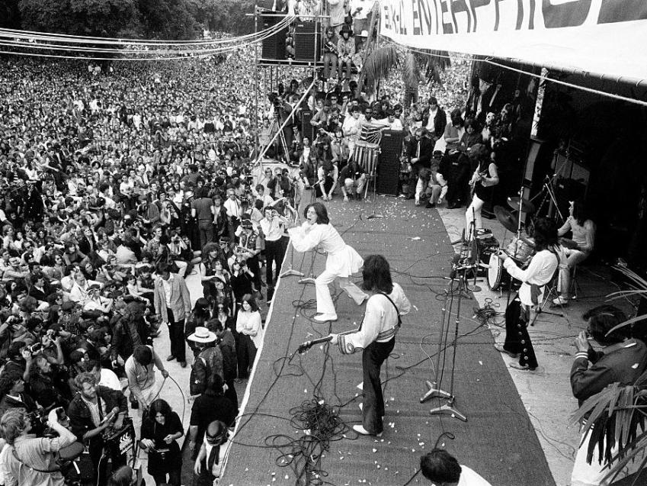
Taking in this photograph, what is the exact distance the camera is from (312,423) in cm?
503

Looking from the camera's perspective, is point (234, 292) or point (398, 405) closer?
point (398, 405)

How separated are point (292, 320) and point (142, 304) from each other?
187cm

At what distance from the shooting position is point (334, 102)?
61.9 ft

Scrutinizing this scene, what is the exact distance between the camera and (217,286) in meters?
7.28

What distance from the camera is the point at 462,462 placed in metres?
4.60

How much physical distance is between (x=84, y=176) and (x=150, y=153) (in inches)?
147

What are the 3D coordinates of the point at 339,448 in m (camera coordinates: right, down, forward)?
(0.14, 1.74, 4.76)

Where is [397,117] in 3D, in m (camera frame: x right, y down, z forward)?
(1.74, -2.95, 13.26)

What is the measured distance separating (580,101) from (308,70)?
17.0m

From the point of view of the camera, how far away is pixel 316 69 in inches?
765

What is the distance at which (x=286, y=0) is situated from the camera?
2078 cm

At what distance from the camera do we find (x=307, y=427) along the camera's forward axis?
4983 millimetres

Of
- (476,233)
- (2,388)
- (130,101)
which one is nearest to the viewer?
(2,388)

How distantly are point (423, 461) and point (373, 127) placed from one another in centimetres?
973

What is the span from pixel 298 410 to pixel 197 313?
1.90 metres

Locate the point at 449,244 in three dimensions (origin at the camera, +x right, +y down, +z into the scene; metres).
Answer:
(2.09, 0.03, 9.38)

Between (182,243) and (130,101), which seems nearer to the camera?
(182,243)

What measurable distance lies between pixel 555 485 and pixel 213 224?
26.3 ft

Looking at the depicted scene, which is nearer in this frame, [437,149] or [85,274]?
[85,274]

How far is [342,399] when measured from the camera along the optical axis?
5389 millimetres

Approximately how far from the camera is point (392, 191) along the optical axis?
12.1m

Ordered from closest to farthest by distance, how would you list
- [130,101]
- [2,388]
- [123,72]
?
[2,388]
[130,101]
[123,72]
